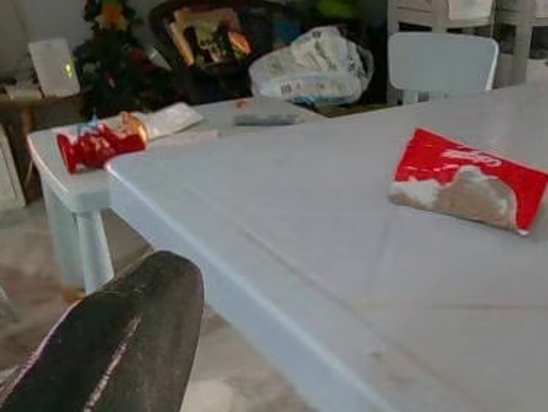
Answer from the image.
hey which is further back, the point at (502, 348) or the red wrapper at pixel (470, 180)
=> the red wrapper at pixel (470, 180)
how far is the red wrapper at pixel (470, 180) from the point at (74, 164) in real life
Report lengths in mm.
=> 1074mm
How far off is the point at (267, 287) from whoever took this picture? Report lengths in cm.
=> 32.8cm
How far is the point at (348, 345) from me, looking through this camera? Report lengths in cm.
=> 27.4cm
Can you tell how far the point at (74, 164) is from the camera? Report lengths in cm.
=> 131.1cm
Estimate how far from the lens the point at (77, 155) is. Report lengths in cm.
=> 130.6cm
